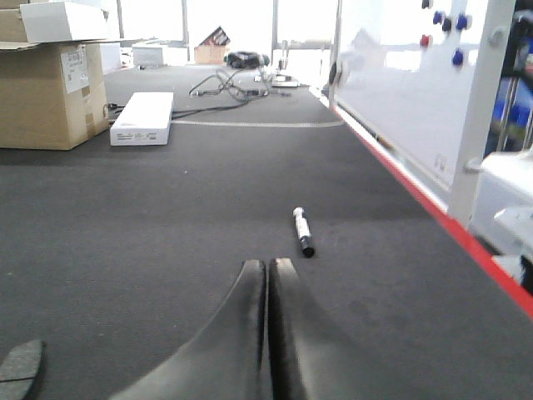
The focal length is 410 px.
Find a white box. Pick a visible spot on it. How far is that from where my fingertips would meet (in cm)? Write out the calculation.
Where the fingertips would meet: pixel (267, 289), depth ~ 12.0 cm
White box: pixel (143, 122), depth ~ 110.0 cm
Ahead = object depth - fingertip depth = 110.0 - 12.0 = 98.0 cm
Right of the fingertips ~ -32.9 cm
Down from the fingertips ~ -20.0 cm
Distance = sqrt(ahead**2 + right**2 + down**2) = sqrt(98.0**2 + (-32.9)**2 + (-20.0)**2) = 105.3 cm
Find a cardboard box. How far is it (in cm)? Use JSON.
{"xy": [52, 91], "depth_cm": 94.8}
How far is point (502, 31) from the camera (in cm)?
62.1
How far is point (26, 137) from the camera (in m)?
0.989
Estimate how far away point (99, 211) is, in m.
0.695
